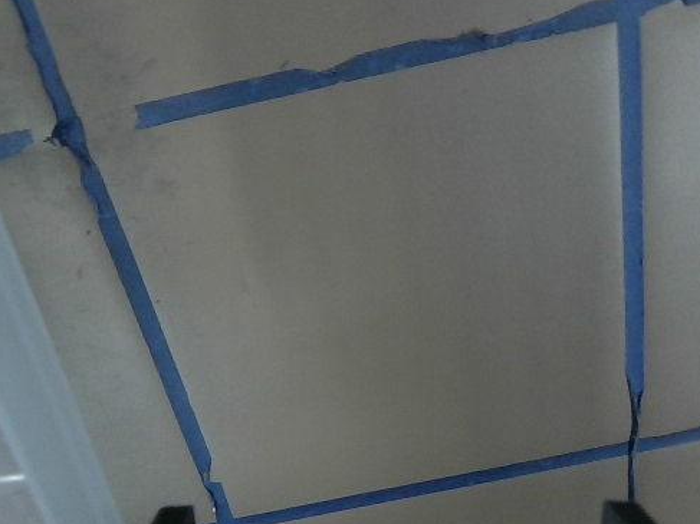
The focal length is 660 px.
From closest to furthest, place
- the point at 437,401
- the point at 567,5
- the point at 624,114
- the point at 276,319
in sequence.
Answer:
the point at 567,5, the point at 624,114, the point at 276,319, the point at 437,401

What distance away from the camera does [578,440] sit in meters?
0.367

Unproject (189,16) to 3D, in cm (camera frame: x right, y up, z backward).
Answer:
(-6.4, 9.8, -26.6)

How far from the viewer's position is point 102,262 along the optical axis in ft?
1.011

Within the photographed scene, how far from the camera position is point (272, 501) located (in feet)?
1.233

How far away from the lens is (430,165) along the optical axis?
0.297 meters

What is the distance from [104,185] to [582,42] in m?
0.213

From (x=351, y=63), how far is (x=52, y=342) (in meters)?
0.196

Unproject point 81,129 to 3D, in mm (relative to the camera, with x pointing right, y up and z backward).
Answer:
(-114, 56, -282)

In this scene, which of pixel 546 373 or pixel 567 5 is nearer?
pixel 567 5

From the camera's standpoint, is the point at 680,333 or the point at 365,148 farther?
the point at 680,333

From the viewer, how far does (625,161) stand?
300 millimetres

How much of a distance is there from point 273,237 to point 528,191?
11.8 cm

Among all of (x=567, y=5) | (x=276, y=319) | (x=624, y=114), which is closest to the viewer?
(x=567, y=5)

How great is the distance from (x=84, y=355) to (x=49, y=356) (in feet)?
0.056

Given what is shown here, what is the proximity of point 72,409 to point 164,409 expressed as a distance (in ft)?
0.154

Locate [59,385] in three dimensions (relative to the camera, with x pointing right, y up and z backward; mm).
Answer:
(-147, -63, -336)

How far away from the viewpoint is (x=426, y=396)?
350 mm

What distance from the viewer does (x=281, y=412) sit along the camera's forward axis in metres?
0.350

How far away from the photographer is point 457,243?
0.313m

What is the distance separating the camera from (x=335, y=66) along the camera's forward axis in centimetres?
27.7

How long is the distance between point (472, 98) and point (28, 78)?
0.184 m

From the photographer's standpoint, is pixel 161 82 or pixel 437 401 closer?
pixel 161 82
